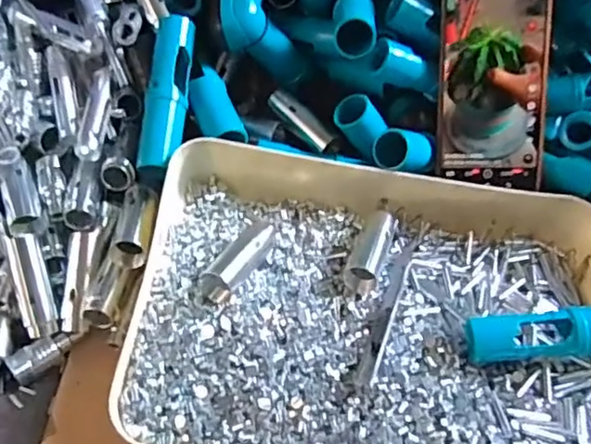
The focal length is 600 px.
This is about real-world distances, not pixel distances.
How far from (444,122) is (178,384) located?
27.5cm

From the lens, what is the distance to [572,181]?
1.539 feet

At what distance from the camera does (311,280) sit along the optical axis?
1.393 ft

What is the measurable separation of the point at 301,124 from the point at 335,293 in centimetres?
14.4

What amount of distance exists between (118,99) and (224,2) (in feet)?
0.370

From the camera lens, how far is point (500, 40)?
17.86 inches

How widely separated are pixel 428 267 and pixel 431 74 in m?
0.146

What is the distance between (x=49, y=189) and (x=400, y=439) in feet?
0.991

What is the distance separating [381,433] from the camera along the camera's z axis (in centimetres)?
34.8

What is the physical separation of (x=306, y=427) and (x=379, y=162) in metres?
0.200

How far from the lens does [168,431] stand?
33.6 cm

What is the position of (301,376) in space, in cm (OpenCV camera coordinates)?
(0.4, 9.5, 36.4)

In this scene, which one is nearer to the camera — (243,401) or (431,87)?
(243,401)

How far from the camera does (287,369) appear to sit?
0.365m

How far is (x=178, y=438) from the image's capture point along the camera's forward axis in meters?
0.333

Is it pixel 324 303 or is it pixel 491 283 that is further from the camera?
pixel 491 283

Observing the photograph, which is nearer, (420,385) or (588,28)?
(420,385)

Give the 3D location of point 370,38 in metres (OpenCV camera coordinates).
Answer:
(0.053, -0.129, 0.435)

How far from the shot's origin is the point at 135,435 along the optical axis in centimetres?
33.4

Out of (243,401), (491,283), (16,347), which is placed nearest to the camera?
(243,401)

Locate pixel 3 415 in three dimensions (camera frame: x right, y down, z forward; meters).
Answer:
(-0.189, 0.125, 0.378)

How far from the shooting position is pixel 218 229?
444mm

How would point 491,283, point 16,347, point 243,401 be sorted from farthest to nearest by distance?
point 491,283
point 16,347
point 243,401
